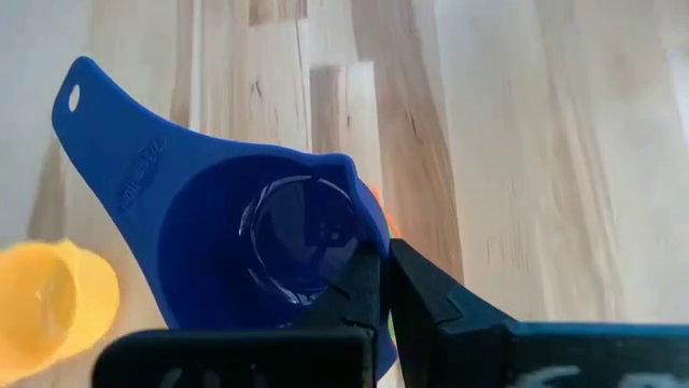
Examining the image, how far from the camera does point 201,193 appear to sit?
122mm

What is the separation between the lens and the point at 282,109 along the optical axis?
0.24 meters

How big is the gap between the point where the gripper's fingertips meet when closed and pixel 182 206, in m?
0.07

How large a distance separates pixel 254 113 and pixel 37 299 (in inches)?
7.34

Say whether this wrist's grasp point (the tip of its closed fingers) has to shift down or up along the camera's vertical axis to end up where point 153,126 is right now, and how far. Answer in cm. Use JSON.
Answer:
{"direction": "up", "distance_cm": 4.3}

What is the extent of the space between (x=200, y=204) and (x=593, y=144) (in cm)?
22.0

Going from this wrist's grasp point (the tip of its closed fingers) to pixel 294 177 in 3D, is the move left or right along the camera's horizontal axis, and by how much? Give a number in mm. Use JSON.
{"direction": "left", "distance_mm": 32}

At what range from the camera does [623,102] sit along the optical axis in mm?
211

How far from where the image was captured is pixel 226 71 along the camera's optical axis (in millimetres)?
251

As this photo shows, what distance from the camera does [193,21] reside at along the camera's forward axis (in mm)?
262

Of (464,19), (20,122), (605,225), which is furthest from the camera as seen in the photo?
(20,122)

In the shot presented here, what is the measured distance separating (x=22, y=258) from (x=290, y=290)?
0.628 ft

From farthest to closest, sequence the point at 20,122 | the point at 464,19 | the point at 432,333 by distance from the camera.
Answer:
the point at 20,122, the point at 464,19, the point at 432,333

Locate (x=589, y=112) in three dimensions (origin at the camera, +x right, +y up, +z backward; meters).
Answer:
(0.146, 0.051, -0.213)

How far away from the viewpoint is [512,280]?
0.666 ft

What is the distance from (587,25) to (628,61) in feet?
0.11

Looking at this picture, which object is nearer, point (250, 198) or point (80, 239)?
point (250, 198)

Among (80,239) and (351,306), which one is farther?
(80,239)

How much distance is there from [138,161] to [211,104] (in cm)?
13.8

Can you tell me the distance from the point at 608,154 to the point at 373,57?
159 mm

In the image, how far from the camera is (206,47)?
25.6cm

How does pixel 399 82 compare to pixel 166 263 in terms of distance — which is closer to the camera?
pixel 166 263

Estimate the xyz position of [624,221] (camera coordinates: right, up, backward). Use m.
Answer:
(0.158, -0.015, -0.200)

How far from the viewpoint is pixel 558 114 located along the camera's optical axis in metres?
0.21

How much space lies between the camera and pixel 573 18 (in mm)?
224

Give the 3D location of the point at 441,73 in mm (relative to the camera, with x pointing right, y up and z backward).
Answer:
(60, 80, -230)

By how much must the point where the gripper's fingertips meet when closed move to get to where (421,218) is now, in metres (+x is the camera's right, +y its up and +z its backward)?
(0.033, 0.005, -0.106)
